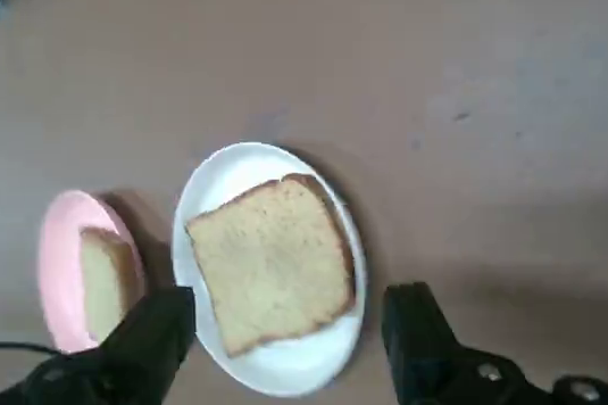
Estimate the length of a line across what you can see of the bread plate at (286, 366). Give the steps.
True size ≈ 18.3 cm
Opposite edges: (225, 147), (317, 389)
Apparent size = √((317 − 225)² + (389 − 147)²) = 259 px
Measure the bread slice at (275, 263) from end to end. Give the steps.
True size ≈ 10.6 cm
Opposite edges: (252, 189), (299, 336)
Apparent size = √((299 − 252)² + (336 − 189)²) = 154 px
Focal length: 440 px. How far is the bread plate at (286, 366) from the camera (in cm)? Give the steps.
Distance = focal length × true size / apparent size = 440 × 18.3 / 259 = 31.1 cm
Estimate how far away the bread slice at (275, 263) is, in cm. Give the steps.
Distance = focal length × true size / apparent size = 440 × 10.6 / 154 = 30.3 cm
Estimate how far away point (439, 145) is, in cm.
25.8
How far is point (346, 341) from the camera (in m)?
0.283
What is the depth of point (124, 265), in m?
0.373
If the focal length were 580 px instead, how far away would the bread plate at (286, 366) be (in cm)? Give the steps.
Distance = focal length × true size / apparent size = 580 × 18.3 / 259 = 41.0 cm
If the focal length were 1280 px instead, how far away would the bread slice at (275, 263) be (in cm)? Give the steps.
Distance = focal length × true size / apparent size = 1280 × 10.6 / 154 = 88.1 cm
